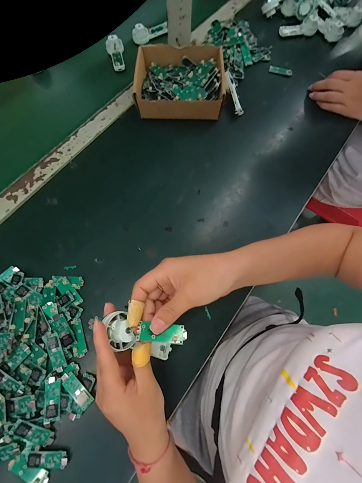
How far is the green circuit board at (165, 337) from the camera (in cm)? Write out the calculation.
Edge pixels: (133, 331), (187, 335)
True size ≈ 5.5 cm
Size in pixels = √((187 - 133)² + (335 - 331)²) = 54 px
Focal length ≈ 220 px
Depth = focal length · true size / size in pixels = 220 · 5.5 / 54 = 22.4 cm
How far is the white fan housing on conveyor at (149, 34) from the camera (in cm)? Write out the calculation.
Edge pixels: (132, 34), (167, 32)
True size ≈ 8.6 cm
Size in pixels = √((167 - 132)² + (34 - 32)²) = 35 px
Depth = focal length · true size / size in pixels = 220 · 8.6 / 35 = 54.1 cm
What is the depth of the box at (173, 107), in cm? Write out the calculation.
Edge pixels: (133, 81), (225, 81)
True size ≈ 18.8 cm
Size in pixels = 225 - 133 = 92 px
Depth = focal length · true size / size in pixels = 220 · 18.8 / 92 = 45.0 cm
